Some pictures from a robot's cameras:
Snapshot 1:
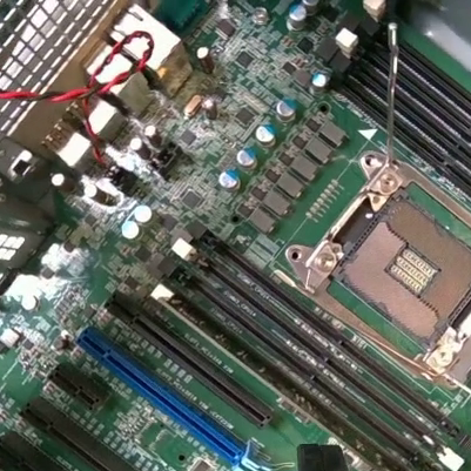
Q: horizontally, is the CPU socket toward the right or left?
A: right
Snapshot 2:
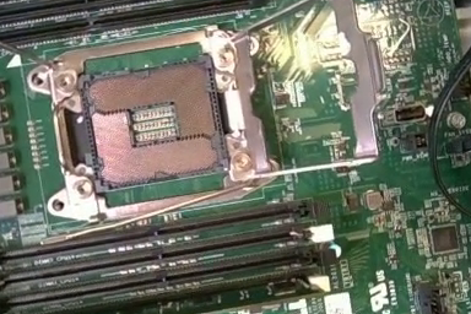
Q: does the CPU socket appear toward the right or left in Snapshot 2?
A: left
